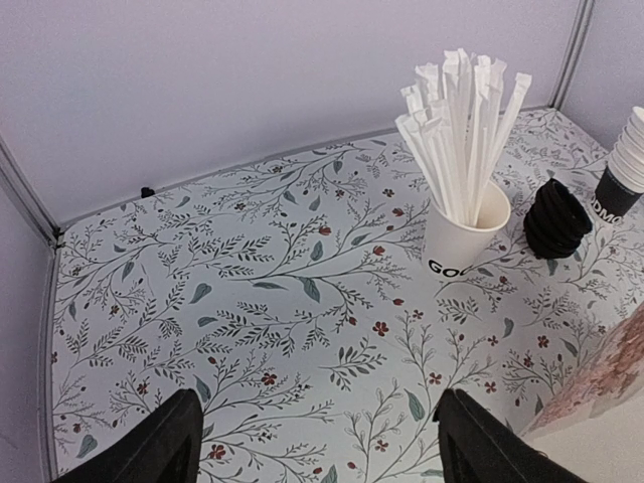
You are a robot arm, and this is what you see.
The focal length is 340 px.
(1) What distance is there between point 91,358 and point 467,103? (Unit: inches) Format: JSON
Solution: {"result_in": 18.8}
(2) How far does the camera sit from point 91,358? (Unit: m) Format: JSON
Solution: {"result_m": 0.323}
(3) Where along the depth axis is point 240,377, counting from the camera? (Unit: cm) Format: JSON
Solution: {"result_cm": 31.9}
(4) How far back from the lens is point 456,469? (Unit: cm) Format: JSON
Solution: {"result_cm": 7.6}
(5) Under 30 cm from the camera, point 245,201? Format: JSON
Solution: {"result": false}
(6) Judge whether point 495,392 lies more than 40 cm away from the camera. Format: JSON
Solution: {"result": false}
